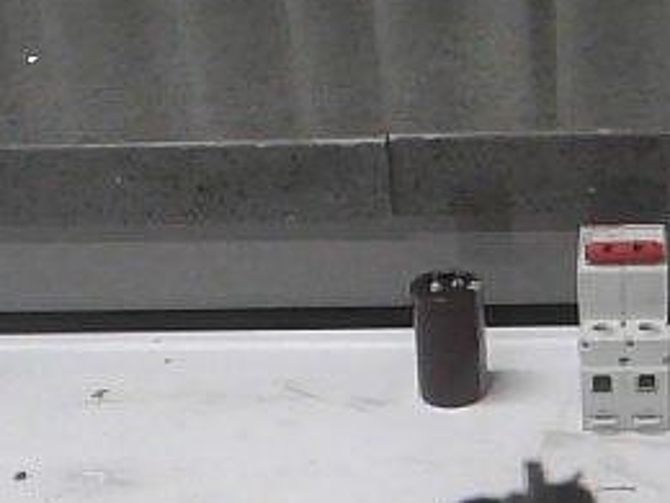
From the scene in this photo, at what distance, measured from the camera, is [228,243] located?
613mm

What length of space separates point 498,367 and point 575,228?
0.243 ft

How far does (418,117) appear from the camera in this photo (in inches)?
23.48

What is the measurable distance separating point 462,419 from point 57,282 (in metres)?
0.226

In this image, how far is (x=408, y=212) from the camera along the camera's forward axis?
584mm

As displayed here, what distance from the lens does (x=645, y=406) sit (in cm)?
49.1

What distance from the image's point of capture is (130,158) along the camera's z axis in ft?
1.964

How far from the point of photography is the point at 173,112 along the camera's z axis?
64.2 cm

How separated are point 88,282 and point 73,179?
0.187 ft

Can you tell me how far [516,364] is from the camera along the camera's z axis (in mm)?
561

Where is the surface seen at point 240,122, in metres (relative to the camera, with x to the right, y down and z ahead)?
(-0.044, -0.062, 0.618)

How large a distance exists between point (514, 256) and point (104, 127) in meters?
0.206

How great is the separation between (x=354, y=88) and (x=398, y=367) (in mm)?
160

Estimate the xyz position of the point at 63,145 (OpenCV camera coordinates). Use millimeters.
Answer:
(-123, -49, 607)

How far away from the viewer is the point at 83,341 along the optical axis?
63.4cm

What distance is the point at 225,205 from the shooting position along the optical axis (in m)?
0.599

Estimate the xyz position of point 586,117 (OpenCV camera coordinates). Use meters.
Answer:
(0.115, -0.062, 0.573)

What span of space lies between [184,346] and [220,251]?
0.158 ft
